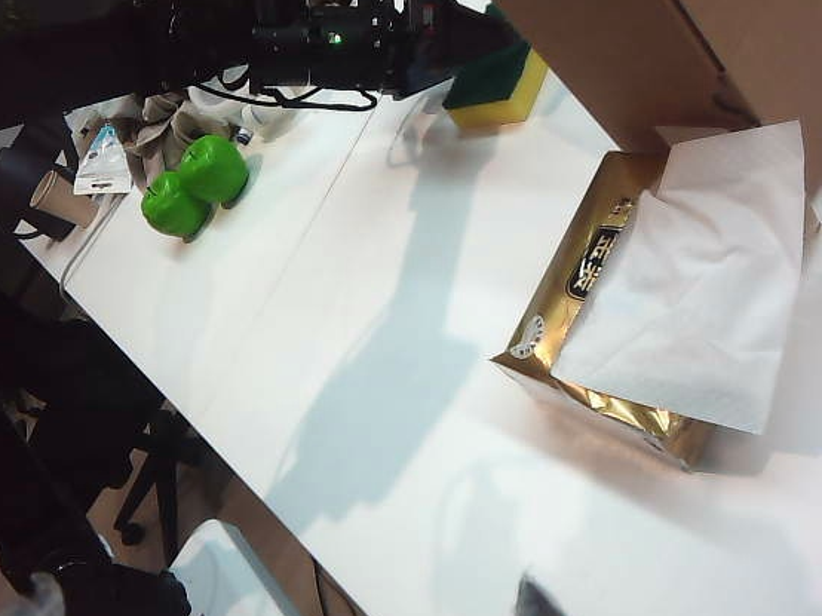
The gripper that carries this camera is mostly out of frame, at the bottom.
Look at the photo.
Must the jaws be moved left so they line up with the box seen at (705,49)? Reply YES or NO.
NO
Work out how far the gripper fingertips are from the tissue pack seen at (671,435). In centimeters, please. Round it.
approx 24 cm
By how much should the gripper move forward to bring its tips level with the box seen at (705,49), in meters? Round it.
Still 0.22 m.
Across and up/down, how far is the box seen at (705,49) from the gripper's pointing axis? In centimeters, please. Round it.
The alignment correction needed for the box seen at (705,49) in the gripper frame is 14 cm to the right and 4 cm up.
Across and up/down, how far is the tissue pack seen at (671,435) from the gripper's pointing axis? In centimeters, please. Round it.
Move the gripper 14 cm to the right and 11 cm down.
